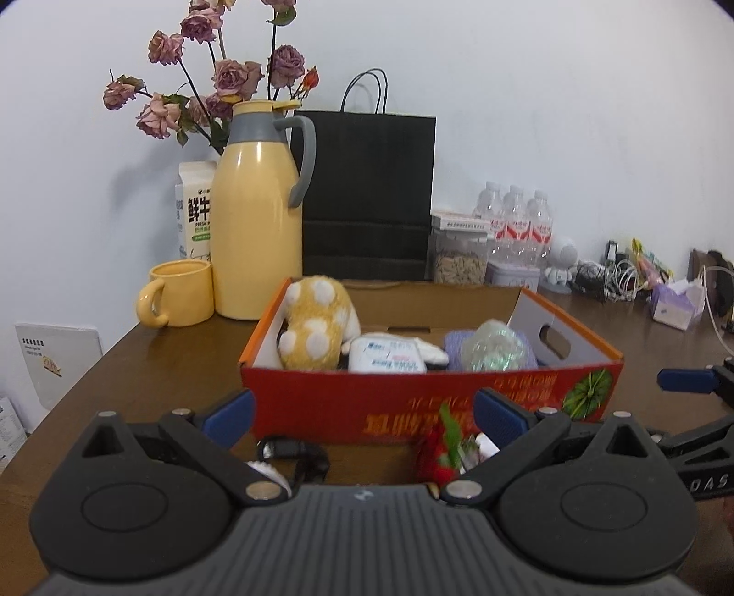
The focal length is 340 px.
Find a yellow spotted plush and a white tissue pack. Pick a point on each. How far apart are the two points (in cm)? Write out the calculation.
Yellow spotted plush: at (317, 325), depth ≈ 30.3 cm
White tissue pack: at (387, 359), depth ≈ 27.2 cm
Difference across the image ≈ 6.5 cm
Depth difference = 30.3 − 27.2 = 3.1 cm
Distance = √(difference across the image² + depth difference²) = √(6.5² + 3.1²) = 7.2 cm
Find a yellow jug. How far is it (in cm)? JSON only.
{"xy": [256, 219], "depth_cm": 42.9}
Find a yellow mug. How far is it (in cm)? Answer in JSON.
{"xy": [181, 297], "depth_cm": 42.5}
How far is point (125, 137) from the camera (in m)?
0.573
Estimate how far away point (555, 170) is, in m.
0.688
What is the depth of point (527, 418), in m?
0.097
